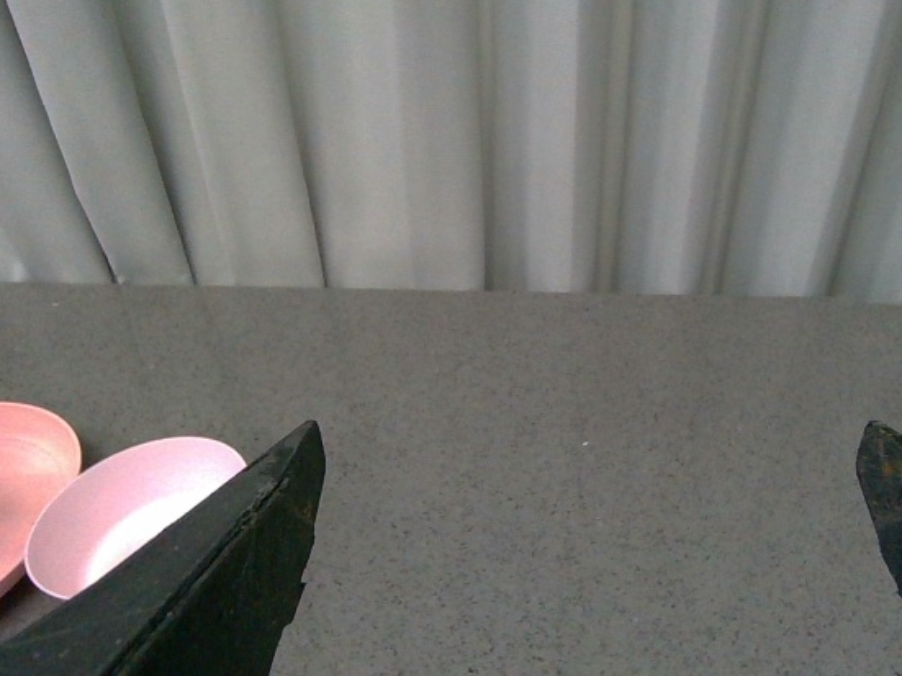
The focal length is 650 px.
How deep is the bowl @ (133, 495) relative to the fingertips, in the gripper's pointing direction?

0.226 m

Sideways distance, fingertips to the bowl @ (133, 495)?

Left by 0.268 m

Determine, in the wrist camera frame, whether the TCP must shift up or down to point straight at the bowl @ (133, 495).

Down

